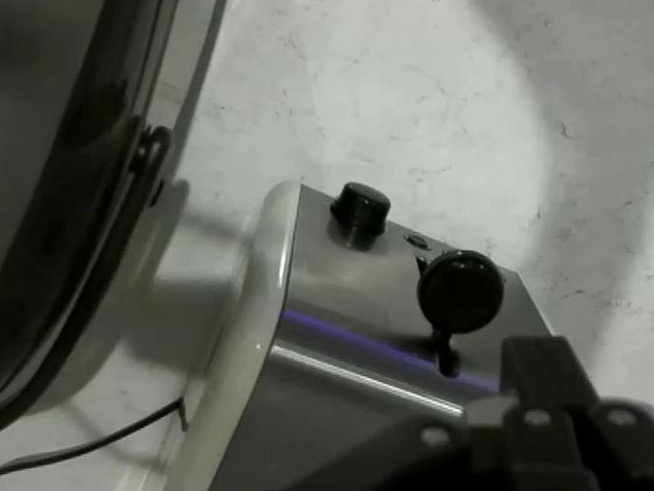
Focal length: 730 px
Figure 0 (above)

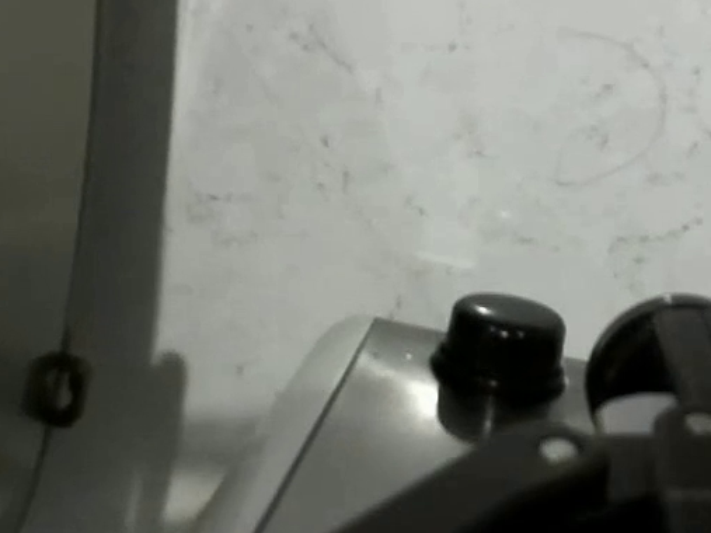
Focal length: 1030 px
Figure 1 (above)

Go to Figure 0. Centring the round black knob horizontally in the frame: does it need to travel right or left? left
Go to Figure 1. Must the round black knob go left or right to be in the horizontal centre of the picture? left
